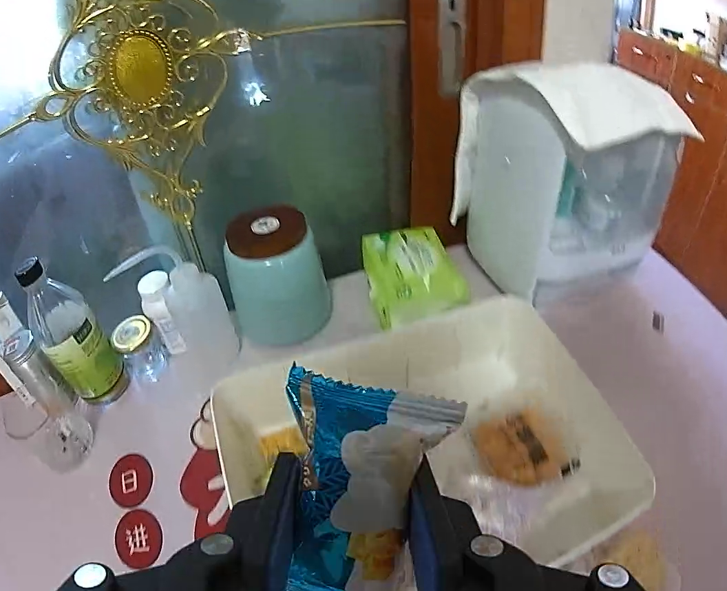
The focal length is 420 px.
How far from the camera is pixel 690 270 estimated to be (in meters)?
1.58

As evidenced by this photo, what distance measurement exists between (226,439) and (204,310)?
15.7cm

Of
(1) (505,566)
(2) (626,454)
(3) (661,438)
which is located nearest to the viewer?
(1) (505,566)

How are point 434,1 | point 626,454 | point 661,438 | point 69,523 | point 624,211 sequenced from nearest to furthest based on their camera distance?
point 626,454 → point 69,523 → point 661,438 → point 434,1 → point 624,211

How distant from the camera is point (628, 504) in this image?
0.27 metres

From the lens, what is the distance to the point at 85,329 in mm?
374

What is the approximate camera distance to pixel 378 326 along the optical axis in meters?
0.50

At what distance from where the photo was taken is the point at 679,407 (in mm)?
396

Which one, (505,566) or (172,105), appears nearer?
(505,566)

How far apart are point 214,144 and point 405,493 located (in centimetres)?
44.2

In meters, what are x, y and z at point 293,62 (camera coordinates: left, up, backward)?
(0.072, 0.261, -0.414)

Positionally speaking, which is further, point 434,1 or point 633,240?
point 633,240

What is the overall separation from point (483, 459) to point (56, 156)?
0.53 meters

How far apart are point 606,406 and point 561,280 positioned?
17.8cm

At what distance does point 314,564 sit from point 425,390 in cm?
34.6

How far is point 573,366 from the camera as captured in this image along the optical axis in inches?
13.60

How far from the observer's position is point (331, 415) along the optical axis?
0.341ft

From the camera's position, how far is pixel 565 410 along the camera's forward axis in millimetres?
362

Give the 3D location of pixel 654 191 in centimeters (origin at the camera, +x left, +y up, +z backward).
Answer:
(-37.5, 14.9, -44.5)

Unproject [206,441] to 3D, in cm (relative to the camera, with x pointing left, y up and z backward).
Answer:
(16.1, -14.6, -39.5)

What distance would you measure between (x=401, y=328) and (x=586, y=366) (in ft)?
0.80

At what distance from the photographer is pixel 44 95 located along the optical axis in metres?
0.31

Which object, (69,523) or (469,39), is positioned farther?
(469,39)
